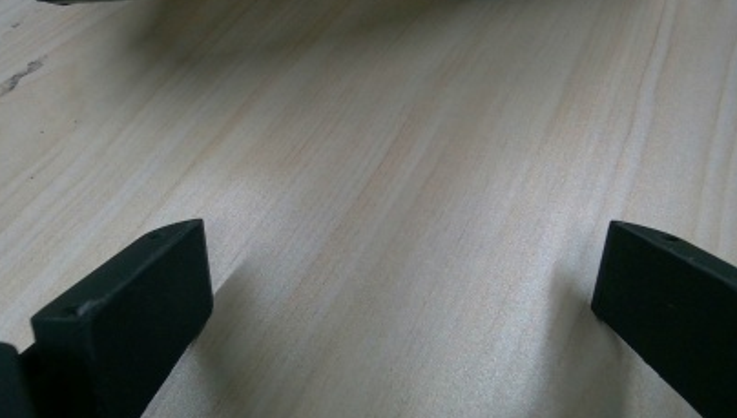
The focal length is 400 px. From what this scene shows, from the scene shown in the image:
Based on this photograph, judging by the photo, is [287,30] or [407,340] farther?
[287,30]

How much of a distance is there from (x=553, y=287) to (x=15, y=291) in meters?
0.136

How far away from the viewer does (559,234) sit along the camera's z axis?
0.352ft

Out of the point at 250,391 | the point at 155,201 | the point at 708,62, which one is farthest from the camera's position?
the point at 708,62

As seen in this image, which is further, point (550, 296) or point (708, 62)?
point (708, 62)

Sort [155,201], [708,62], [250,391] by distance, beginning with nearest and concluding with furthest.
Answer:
[250,391] < [155,201] < [708,62]

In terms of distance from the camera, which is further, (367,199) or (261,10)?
(261,10)

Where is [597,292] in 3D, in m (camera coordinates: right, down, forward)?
(0.055, 0.020, 0.095)

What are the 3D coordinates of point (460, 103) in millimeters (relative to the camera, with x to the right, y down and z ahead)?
(30, -34, 127)

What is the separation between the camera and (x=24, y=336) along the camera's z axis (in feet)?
0.304

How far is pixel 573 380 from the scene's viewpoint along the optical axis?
0.091 m

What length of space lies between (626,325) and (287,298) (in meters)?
0.075

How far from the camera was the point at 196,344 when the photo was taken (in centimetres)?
9.4

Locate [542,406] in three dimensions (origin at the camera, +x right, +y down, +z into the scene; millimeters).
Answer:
(39, 44, 89)

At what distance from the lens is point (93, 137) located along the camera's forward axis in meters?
0.120

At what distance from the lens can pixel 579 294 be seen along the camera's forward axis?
10.0 cm

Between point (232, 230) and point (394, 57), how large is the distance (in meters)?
0.080

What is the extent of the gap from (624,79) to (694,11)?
1.96 inches

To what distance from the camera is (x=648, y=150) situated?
12.0 centimetres

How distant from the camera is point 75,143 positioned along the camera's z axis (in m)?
0.119

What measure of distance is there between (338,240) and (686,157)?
10.8 cm

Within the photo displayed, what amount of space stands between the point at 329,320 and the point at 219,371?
0.090 ft

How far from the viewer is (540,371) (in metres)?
0.092
